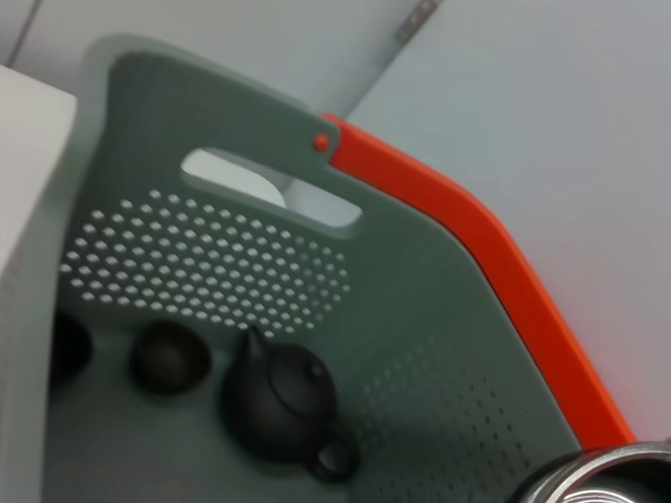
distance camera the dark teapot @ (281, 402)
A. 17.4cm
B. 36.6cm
B.
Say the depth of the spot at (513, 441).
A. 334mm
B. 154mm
A.
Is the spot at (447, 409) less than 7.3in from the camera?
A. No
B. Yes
A.
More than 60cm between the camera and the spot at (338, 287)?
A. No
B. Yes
A.
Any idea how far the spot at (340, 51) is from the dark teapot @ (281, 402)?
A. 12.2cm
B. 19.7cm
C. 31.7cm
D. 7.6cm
C.
